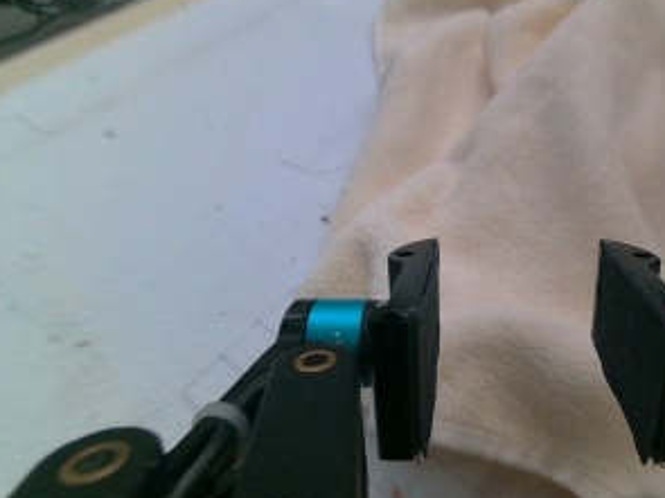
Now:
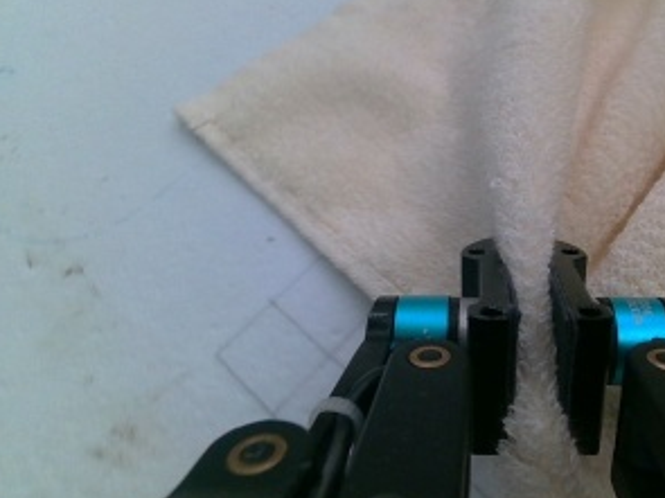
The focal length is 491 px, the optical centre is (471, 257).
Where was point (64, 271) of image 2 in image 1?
[75, 345]
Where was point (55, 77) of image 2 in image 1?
[71, 210]
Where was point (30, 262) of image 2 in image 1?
[51, 340]
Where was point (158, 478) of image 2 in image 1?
hidden
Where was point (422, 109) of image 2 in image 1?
[333, 219]
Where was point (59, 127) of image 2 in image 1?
[74, 245]
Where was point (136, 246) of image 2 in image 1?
[127, 325]
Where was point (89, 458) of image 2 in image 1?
hidden
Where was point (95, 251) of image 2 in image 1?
[98, 329]
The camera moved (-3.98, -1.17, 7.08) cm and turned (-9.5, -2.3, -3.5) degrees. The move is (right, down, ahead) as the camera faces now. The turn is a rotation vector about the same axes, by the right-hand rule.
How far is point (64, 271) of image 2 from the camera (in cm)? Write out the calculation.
Match in image 1: (75, 345)
Lens distortion: small
Corrected for the turn = (75, 345) rotated by (9.5, 2.3, 3.5) degrees = (109, 239)
Parallax in x = 109 - 64 = 45 px
Pixels from centre = 109 - 471 = -362 px
Depth = (focal length * move right - pixels from centre * move ahead) / parallax = (491 * (-3.98) - (-362) * 7.08) / 45 = (-1954.18 - (-2562.96)) / 45 = 608.78 / 45 = 13.5 cm
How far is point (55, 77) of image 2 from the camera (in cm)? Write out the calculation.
Match in image 1: (71, 210)
Lens distortion: small
Corrected for the turn = (71, 210) rotated by (9.5, 2.3, 3.5) degrees = (96, 104)
Parallax in x = 96 - 55 = 41 px
Pixels from centre = 96 - 471 = -375 px
Depth = (focal length * move right - pixels from centre * move ahead) / parallax = (491 * (-3.98) - (-375) * 7.08) / 41 = (-1954.18 - (-2655)) / 41 = 700.82 / 41 = 17.1 cm
